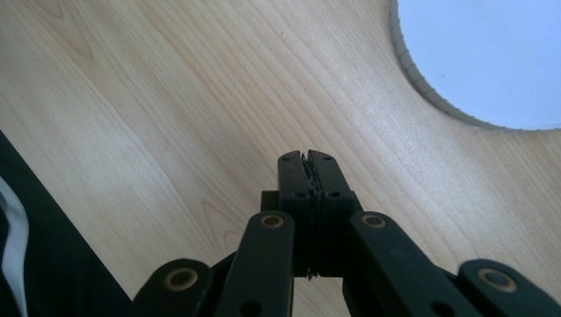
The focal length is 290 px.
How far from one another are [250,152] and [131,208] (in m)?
0.105

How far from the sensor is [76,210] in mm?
229

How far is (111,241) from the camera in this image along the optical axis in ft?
0.747

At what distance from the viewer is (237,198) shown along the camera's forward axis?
8.44 inches

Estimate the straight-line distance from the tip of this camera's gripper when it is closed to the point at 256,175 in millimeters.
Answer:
103

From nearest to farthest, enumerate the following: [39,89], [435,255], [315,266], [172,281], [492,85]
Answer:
1. [172,281]
2. [315,266]
3. [492,85]
4. [435,255]
5. [39,89]

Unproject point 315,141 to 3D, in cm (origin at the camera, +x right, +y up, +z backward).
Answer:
(2.5, 1.2, -20.6)

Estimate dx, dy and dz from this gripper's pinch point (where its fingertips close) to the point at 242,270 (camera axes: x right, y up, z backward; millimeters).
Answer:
(-16, -15, 58)

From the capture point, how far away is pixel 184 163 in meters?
0.217

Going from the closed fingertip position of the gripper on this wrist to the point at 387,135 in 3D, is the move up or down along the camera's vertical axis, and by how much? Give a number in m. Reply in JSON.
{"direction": "up", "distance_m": 0.022}

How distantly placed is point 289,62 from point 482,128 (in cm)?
13.9

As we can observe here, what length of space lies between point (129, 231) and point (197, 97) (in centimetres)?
11.9

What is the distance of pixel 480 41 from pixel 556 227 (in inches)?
5.32

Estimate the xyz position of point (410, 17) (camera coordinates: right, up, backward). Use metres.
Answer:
(0.084, 0.090, -0.183)

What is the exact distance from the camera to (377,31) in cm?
19.7

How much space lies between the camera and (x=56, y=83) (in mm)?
224

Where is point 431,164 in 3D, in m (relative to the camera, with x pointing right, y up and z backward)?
(0.105, -0.004, -0.198)

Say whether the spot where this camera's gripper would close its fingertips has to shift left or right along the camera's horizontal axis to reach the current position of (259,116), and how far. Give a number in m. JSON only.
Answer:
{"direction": "left", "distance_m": 0.023}

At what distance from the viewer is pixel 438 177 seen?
7.82 inches

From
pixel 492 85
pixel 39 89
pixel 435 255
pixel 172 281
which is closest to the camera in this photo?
pixel 172 281

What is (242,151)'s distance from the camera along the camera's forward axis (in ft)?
0.695

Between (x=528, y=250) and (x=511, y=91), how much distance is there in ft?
0.358

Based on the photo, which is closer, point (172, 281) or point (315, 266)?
point (172, 281)

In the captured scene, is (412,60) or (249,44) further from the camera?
(249,44)

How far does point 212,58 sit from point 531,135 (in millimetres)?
225

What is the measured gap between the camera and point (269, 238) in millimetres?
65
